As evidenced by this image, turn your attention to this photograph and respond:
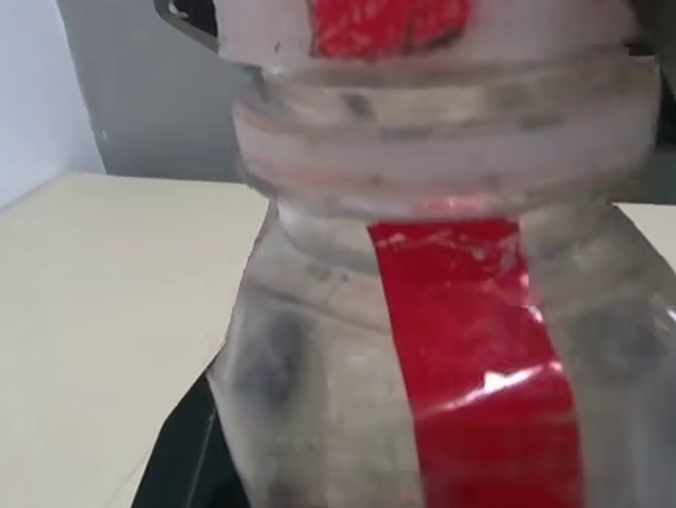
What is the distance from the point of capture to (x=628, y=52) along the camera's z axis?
61 millimetres

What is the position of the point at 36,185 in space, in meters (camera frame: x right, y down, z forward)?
(-0.376, -0.086, 0.791)

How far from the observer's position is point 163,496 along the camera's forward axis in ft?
0.205

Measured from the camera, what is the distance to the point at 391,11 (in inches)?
2.29

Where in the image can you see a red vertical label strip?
[480,388]

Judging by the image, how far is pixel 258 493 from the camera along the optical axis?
0.210 ft

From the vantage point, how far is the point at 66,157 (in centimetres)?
83.5

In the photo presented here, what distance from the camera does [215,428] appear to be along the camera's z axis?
0.068 meters

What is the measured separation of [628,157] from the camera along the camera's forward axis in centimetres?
6.2

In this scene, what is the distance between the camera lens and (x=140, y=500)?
0.063 meters
